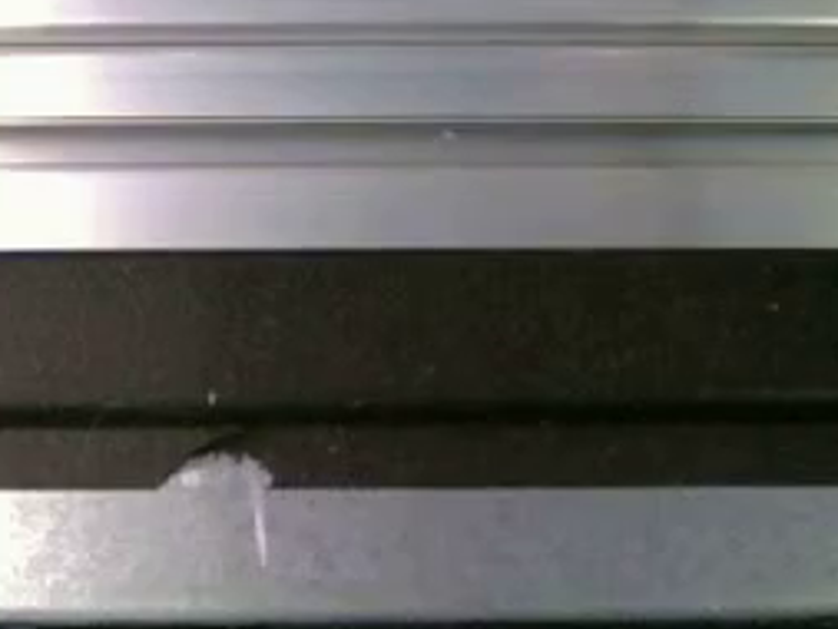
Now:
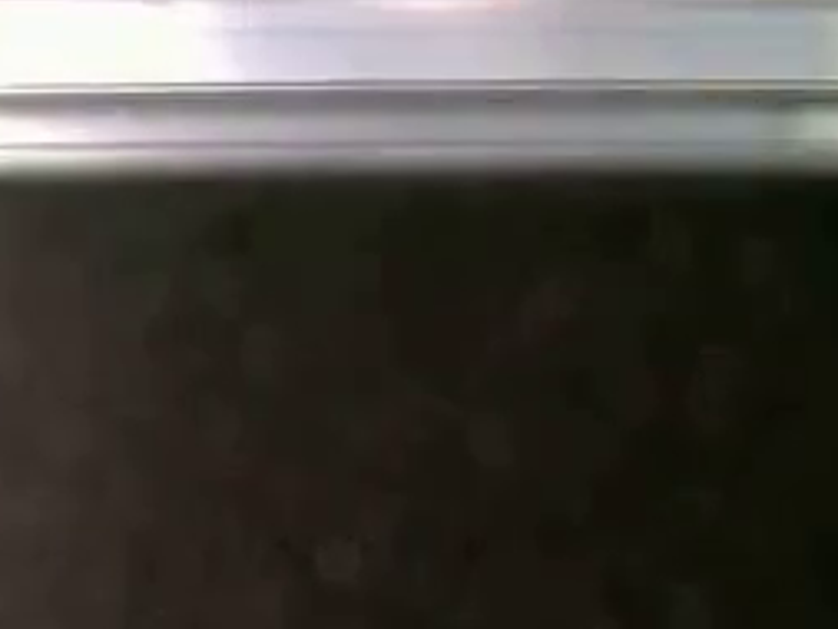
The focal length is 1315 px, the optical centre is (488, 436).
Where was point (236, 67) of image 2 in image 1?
[562, 103]
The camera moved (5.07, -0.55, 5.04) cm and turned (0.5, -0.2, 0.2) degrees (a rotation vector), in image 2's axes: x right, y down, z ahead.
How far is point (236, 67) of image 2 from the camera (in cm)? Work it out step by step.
Same point in image 1: (562, 103)
Lens distortion: small
With the camera's turn undone = (562, 103) rotated by (-0.5, 0.2, -0.2) degrees = (565, 115)
Shift in x = 565 − 236 = 329 px
Pixels from centre = 565 − 488 = 77 px
Depth = (focal length × move right − pixels from centre × move ahead) / shift = (1315 × 5.07 − 77 × 5.04) / 329 = (6667.05 − 388.08) / 329 = 6278.97 / 329 = 19.1 cm
